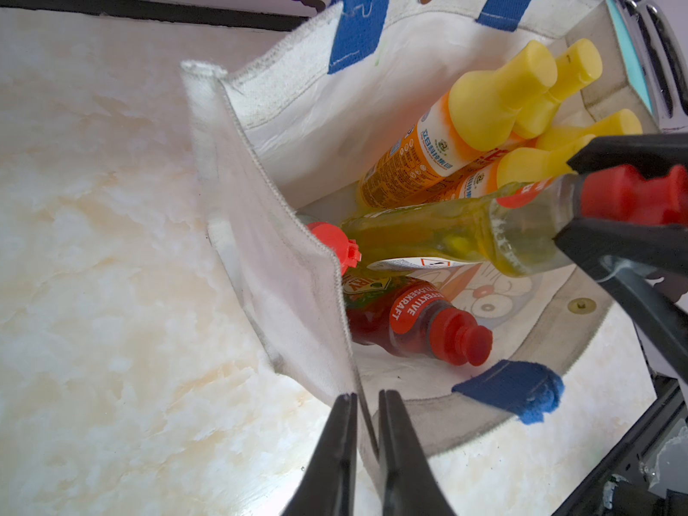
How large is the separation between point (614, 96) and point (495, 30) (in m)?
0.11

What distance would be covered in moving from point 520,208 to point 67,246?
35.0 centimetres

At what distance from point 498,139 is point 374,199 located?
0.16 metres

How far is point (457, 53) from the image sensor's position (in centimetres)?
21.5

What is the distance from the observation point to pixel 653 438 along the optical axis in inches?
19.97

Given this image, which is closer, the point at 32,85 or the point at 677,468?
the point at 32,85

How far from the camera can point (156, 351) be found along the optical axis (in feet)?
0.92

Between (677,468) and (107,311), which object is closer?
(107,311)

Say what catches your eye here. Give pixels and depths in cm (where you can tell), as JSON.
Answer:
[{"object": "red bottle", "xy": [394, 317], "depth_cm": 18.3}, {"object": "tabletop", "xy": [61, 267], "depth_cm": 26.6}, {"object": "orange bottles", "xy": [409, 164], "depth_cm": 26.1}, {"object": "yellow-green bottle", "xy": [463, 233], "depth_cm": 14.2}, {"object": "open bag", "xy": [289, 276]}]

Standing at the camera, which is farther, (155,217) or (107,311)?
(155,217)

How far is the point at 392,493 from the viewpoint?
0.06 meters

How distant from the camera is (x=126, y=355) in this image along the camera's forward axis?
0.27 metres

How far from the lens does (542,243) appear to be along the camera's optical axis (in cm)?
11.4

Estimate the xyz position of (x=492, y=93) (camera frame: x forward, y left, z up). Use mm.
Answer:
(183, -100, 103)

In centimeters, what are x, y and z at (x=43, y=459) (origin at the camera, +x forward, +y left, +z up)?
(24.8, 23.2, -14.6)

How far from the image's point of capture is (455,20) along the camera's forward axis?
0.623 feet

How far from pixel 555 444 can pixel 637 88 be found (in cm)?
46.6

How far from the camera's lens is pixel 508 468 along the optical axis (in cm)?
39.7
